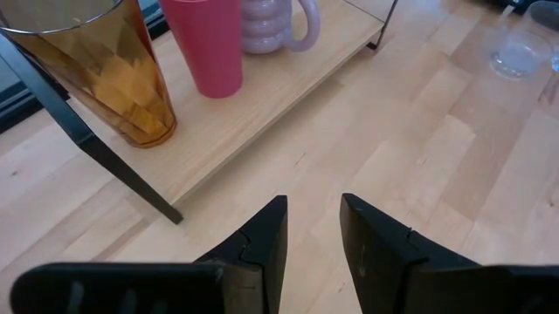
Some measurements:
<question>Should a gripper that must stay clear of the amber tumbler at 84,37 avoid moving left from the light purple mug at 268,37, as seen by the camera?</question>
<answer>yes</answer>
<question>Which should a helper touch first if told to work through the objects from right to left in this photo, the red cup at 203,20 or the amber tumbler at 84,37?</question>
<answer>the red cup</answer>
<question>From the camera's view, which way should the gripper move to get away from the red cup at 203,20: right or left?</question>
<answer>right</answer>
